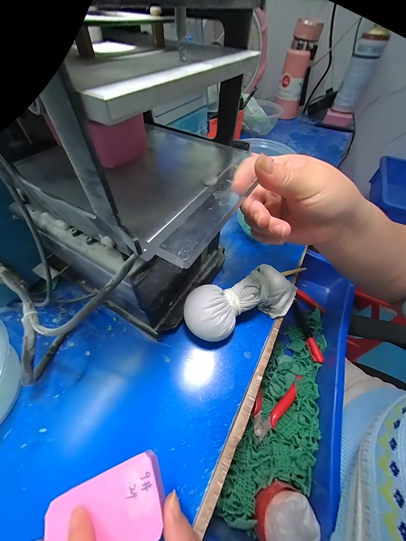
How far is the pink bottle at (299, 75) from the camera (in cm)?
59.0
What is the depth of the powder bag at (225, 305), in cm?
24.0
